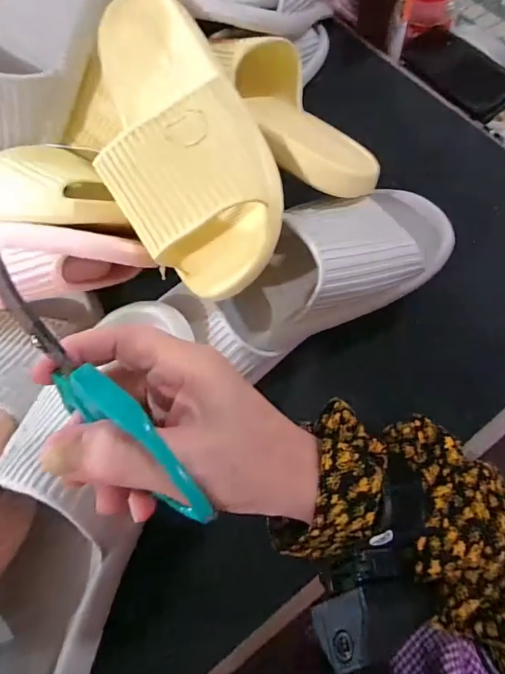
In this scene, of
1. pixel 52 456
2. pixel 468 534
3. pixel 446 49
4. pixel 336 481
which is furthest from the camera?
pixel 446 49

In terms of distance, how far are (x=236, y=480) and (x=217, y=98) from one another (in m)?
0.229

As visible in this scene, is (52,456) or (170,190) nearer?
(52,456)

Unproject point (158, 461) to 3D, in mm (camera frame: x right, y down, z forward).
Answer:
(-34, 45, 184)

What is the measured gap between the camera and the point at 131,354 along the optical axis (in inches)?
8.20

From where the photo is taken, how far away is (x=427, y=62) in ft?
1.584

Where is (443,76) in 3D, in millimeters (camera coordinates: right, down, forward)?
(250, -343, 477)

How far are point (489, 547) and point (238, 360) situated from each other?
191mm

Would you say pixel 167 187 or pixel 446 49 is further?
pixel 446 49

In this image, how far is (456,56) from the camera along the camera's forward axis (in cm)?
46.0

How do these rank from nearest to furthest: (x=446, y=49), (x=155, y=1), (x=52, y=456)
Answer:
1. (x=52, y=456)
2. (x=155, y=1)
3. (x=446, y=49)

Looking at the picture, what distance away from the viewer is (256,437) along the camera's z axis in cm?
20.0

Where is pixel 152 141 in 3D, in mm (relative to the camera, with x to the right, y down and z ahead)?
(-62, -125, 263)

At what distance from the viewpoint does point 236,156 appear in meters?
0.269

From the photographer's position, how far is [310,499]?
0.216 m

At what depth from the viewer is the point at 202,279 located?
312 mm

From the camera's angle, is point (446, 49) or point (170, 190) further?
point (446, 49)

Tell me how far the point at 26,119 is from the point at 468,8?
0.723 meters

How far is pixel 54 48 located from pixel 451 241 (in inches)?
13.89

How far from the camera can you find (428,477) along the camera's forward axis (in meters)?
0.261

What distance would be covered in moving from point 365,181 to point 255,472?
23.0cm

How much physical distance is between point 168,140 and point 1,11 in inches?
8.58

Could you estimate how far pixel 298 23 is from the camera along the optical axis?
14.18 inches
